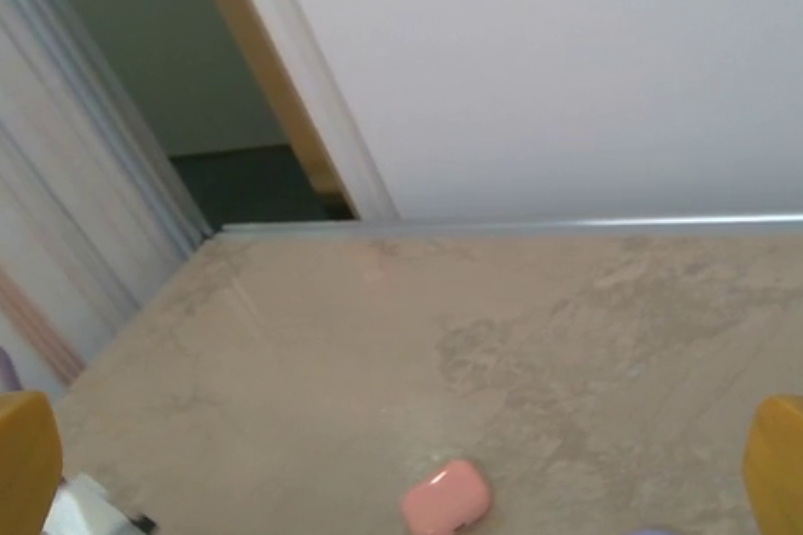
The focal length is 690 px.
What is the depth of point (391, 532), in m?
0.480
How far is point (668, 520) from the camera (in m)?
0.414
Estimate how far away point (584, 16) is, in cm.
64.1
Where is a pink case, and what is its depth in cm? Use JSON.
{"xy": [452, 497], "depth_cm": 46.1}
